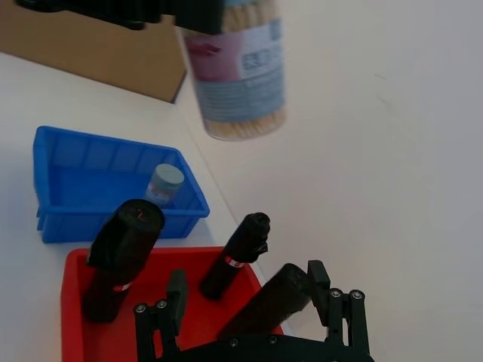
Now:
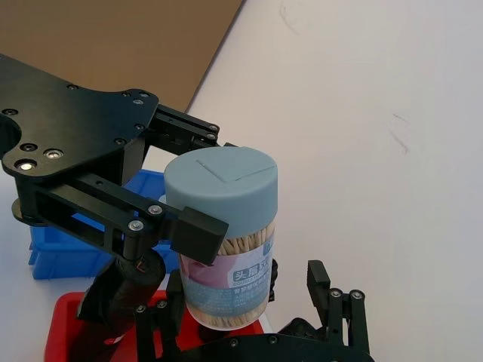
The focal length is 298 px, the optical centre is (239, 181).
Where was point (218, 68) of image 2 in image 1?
hidden
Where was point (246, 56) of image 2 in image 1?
hidden
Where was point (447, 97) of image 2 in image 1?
[425, 53]
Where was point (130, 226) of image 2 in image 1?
moved
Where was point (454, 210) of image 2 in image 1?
[431, 159]
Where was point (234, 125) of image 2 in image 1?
hidden
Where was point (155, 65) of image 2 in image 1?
[144, 41]
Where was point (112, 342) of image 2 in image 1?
[120, 289]
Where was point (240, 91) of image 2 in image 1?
hidden
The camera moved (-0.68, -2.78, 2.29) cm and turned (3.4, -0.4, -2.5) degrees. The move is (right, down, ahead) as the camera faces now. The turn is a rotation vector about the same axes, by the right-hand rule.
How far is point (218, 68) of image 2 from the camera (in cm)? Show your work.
Match in image 1: hidden, so can't triangulate
Estimated depth ≈ 79.2 cm
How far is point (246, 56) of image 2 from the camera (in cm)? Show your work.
Match in image 1: hidden, so can't triangulate
Estimated depth ≈ 69.6 cm
